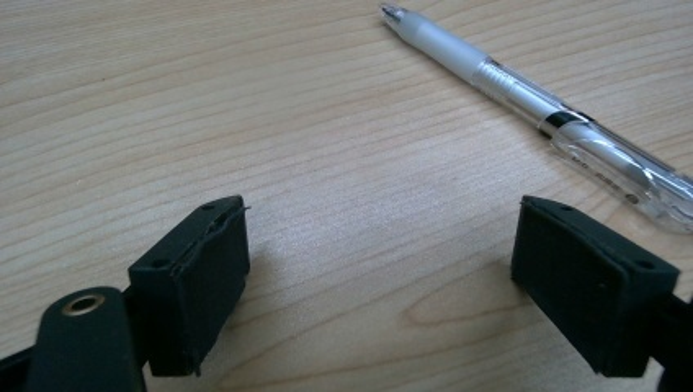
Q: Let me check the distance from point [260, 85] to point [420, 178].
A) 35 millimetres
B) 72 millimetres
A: B
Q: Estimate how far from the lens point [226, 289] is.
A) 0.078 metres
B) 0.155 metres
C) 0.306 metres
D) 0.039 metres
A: A
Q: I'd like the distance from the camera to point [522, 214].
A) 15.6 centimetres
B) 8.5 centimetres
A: B
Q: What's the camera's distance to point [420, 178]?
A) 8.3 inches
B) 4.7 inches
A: B
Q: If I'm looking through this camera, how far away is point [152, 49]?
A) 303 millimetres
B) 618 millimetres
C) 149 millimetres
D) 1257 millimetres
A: C
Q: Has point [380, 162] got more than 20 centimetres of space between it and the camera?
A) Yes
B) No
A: B
